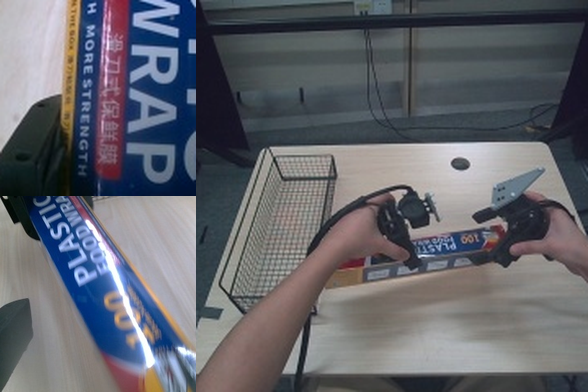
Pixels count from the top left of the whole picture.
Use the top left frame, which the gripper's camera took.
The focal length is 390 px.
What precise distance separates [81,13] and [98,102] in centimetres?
2.1

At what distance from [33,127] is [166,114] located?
2.9 centimetres

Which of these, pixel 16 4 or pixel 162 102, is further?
pixel 16 4

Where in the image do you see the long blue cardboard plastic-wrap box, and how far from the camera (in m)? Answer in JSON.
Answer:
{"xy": [184, 98], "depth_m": 0.081}

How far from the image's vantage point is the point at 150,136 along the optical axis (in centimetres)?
7.9

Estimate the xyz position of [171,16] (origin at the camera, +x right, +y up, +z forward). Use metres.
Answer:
(0.016, 0.018, 0.084)

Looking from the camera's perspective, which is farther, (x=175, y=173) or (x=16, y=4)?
(x=16, y=4)

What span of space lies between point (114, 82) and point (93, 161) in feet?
0.055

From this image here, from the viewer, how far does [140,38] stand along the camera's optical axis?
0.083 meters

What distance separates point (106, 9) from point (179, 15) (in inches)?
0.63

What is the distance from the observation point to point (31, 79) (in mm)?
218

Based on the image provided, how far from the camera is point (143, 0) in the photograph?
84mm

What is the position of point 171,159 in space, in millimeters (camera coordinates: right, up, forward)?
(15, -13, 78)

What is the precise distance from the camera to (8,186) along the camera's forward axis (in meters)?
0.072

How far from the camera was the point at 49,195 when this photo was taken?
0.074 m

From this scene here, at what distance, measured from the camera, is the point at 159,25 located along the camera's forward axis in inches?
3.27

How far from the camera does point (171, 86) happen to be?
3.19 inches
